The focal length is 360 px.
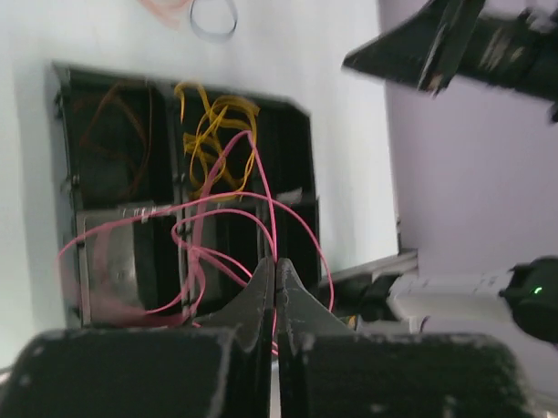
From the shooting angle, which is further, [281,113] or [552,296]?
[281,113]

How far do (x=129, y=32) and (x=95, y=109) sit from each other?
12.4cm

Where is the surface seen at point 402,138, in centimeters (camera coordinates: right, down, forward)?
(32.3, -18.4, 93.2)

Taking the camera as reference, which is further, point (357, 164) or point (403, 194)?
point (403, 194)

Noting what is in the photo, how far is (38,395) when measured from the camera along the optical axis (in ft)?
0.100

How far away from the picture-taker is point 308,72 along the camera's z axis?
28.03 inches

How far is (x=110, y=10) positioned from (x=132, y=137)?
0.556 ft

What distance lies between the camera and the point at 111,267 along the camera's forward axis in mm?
460

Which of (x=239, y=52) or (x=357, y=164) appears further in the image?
(x=357, y=164)

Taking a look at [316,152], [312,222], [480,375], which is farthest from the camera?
[316,152]

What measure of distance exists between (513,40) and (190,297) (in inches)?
16.84

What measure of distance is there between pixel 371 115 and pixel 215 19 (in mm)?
425

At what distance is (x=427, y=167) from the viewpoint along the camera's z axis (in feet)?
2.926

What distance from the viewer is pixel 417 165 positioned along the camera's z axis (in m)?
0.911

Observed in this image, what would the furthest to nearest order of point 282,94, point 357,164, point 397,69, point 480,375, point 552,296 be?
1. point 357,164
2. point 282,94
3. point 552,296
4. point 397,69
5. point 480,375

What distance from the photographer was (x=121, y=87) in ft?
1.467

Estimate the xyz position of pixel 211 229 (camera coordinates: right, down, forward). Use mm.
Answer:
(-104, 33, 556)

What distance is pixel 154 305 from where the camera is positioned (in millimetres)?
494

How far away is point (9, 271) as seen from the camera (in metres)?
0.396

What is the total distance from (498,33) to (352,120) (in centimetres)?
49.8

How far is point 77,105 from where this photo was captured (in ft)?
1.445

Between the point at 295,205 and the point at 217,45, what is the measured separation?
0.952 ft

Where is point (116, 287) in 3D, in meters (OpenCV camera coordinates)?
(-0.213, 0.103, 0.463)
